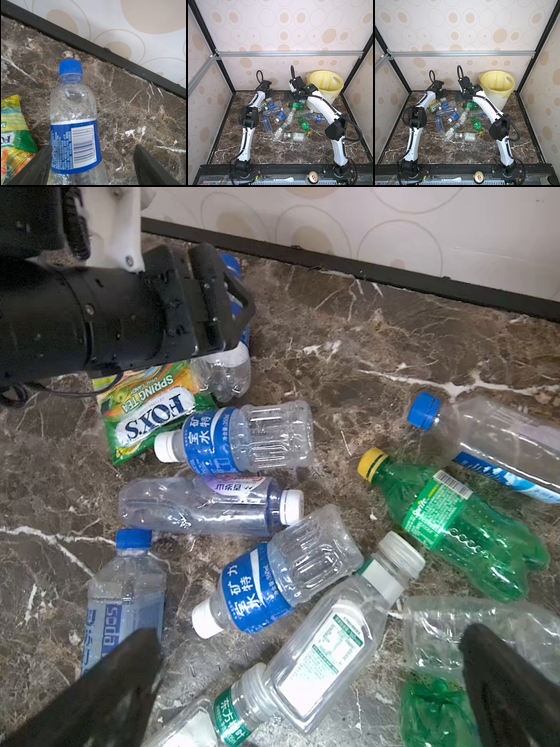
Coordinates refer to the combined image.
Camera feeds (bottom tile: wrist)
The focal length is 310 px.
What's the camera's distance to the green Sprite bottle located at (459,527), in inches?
~9.7 in
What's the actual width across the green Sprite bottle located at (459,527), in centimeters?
~5.6 cm
